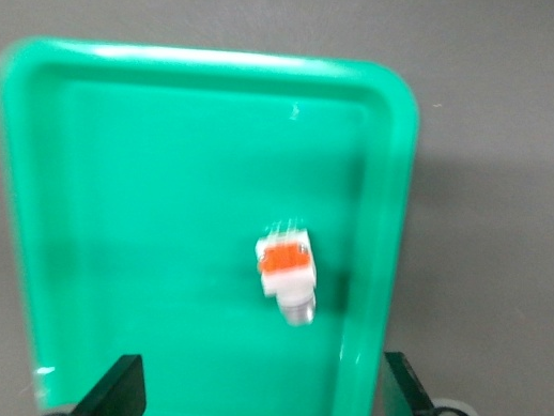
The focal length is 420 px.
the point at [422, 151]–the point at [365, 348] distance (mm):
148
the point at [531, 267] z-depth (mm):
301
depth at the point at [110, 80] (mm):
289
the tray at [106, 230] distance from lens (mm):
320
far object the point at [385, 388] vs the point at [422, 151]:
point at [422, 151]
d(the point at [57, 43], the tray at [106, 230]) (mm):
132
